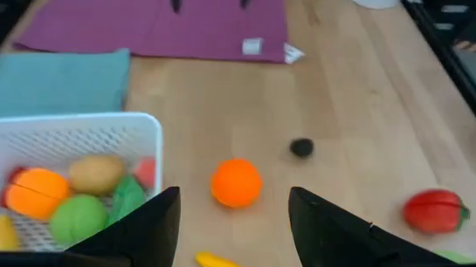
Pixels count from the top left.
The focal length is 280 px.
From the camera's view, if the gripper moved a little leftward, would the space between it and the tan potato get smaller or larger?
Smaller.
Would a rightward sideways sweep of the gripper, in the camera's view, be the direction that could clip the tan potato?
No.
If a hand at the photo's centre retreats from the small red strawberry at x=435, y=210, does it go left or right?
Left.
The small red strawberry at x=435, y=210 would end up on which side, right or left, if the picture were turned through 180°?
Left.
